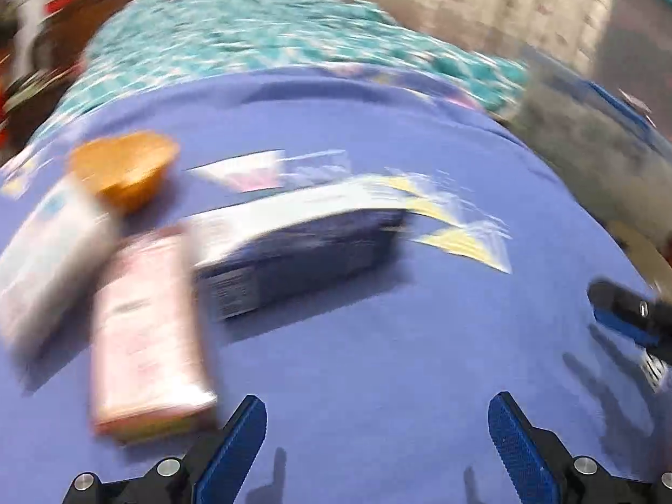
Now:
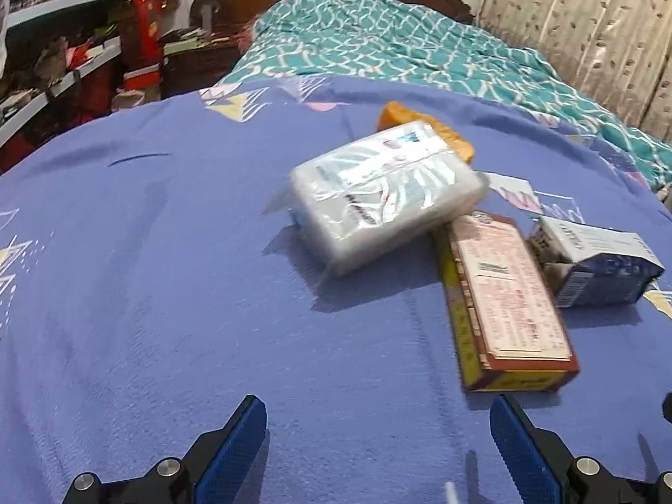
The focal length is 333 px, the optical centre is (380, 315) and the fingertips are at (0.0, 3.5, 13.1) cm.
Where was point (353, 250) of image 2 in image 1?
[17, 341]
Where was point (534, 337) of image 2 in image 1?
[149, 382]
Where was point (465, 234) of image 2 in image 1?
[112, 276]
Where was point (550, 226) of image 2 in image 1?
[194, 227]
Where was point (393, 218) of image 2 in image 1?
[34, 301]
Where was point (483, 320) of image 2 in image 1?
[99, 380]
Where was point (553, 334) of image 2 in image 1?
[176, 370]
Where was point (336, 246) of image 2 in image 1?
[7, 342]
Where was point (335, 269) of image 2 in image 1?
[25, 354]
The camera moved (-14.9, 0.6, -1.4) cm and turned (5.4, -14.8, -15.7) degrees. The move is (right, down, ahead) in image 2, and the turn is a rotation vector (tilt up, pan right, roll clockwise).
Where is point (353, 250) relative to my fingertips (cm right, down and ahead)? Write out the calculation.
In image 1: (17, 341)
Lens distortion: too large to triangulate
Estimated depth: about 15.6 cm
Right of the camera = (x - centre x) * depth / focal length = (353 - 380) * 15.6 / 333 = -1.3 cm
Down from the camera = (y - centre y) * depth / focal length = (250 - 315) * 15.6 / 333 = -3.0 cm
From the fingertips = (right, down, depth) - fingertips = (-1.3, -3.0, 15.6) - (0.0, 3.5, 13.1) = (-1.3, -6.5, 2.5) cm
If I closed now, would that point be between the fingertips? no
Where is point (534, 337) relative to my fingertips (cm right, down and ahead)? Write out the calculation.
In image 1: (149, 382)
Lens distortion: too large to triangulate
Estimated depth: about 15.1 cm
Right of the camera: about 7.6 cm
Down from the camera: about 1.1 cm
From the fingertips = (right, down, depth) - fingertips = (7.6, 1.1, 15.1) - (0.0, 3.5, 13.1) = (7.6, -2.4, 2.0) cm
If I closed now, would that point be between the fingertips? no
